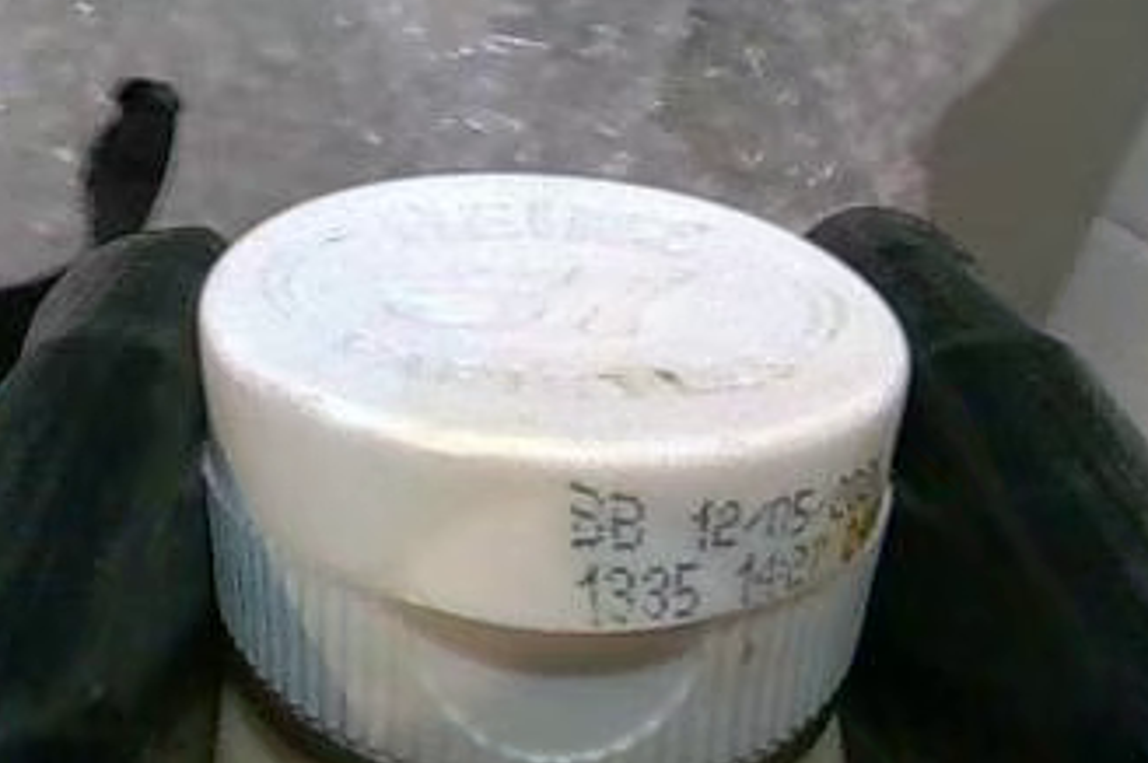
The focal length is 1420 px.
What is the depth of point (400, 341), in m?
0.069
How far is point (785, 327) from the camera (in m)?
0.073
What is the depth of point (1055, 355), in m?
0.074
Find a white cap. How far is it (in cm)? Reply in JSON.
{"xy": [554, 463], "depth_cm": 5.9}
